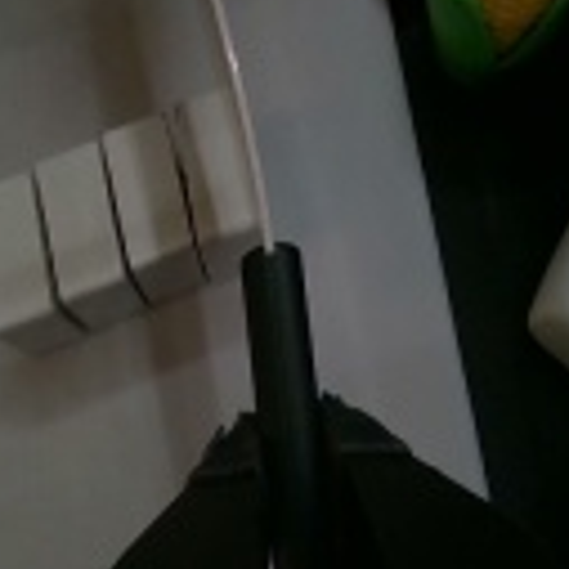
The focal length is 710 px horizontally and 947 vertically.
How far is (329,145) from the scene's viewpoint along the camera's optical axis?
0.271 m

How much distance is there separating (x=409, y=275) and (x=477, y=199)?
0.112 feet

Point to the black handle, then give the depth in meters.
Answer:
[271, 329], 0.125 meters

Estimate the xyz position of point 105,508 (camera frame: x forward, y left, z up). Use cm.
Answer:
(24.6, 6.4, -6.0)

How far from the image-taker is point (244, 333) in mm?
256

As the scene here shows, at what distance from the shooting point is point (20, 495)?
248 mm

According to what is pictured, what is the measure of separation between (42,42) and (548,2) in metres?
0.186

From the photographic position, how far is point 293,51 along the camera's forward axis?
27.9cm

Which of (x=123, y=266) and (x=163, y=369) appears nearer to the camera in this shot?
(x=123, y=266)

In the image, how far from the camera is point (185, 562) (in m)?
0.085

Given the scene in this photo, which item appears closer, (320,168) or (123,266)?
(123,266)

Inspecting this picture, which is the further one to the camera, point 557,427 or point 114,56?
point 114,56

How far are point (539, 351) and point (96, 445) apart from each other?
16.2 cm

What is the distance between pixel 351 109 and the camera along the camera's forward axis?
0.896ft

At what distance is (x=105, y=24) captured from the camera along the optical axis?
0.283 metres

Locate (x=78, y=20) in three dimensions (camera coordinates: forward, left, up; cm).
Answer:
(28.4, 8.1, 7.8)

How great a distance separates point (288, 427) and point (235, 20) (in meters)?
0.189

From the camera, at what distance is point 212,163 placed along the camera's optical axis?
226 millimetres
